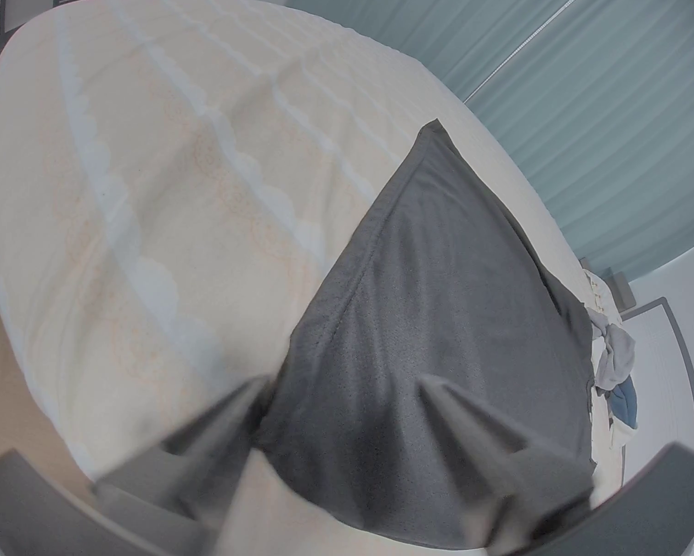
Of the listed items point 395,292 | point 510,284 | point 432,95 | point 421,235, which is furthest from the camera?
point 432,95

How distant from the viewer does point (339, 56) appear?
30.0cm

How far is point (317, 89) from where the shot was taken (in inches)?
8.19

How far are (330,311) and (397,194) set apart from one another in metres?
0.125

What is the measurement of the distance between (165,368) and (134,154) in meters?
0.109

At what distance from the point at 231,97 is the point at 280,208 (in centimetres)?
10.6

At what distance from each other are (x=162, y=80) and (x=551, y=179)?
1730 mm

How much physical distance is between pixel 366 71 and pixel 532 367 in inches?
19.62

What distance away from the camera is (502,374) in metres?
0.172

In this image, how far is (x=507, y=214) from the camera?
32.8 cm

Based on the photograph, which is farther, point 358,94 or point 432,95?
point 432,95

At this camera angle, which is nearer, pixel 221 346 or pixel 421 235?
pixel 221 346

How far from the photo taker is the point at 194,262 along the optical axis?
93mm

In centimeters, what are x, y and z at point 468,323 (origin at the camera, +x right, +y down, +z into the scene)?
(9.4, 3.6, 17.3)

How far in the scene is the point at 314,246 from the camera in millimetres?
132

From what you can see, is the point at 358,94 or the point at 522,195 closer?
the point at 358,94

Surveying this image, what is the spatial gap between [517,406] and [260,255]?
0.233 meters

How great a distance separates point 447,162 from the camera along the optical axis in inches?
11.47

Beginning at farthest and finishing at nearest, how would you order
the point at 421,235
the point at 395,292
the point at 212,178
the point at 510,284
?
the point at 510,284 > the point at 421,235 > the point at 395,292 > the point at 212,178

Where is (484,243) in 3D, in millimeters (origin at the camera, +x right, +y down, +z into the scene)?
(156, -37, 245)

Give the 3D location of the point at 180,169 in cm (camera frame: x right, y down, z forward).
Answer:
(-8.8, -5.6, 10.2)

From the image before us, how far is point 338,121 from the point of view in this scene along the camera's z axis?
0.655 feet

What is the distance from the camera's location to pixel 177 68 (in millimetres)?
120
